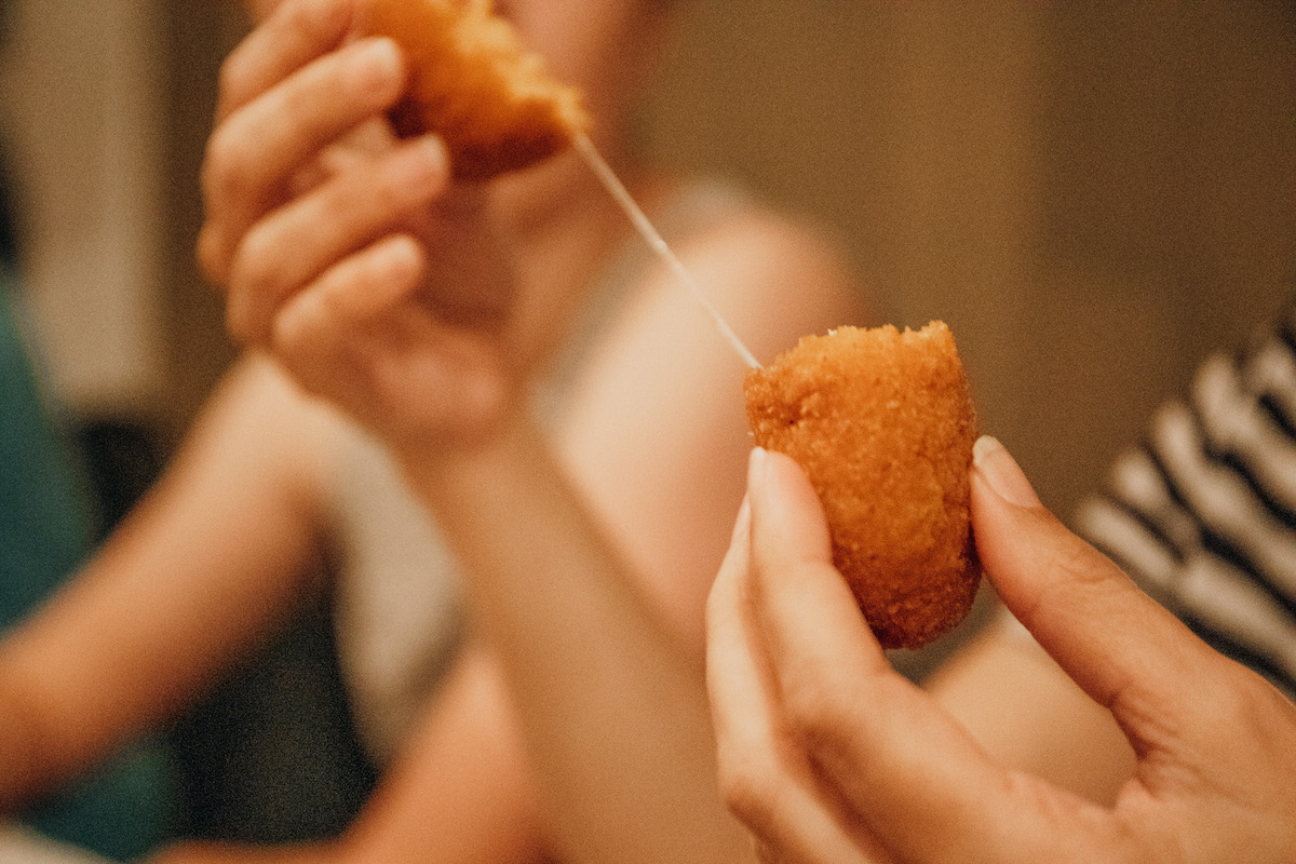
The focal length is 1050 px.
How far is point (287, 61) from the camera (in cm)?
18.1
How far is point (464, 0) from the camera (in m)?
0.179
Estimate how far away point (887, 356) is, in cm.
14.1
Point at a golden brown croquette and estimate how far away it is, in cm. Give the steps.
Pixel: (881, 467)
Opposite edges: (840, 329), (939, 635)
Apparent size = √((939 - 840)² + (635 - 329)²) = 322 px
Real size ≈ 4.3 cm
Distance from the camera = focal length · real size / apparent size = 1050 · 4.3 / 322 = 14.0 cm
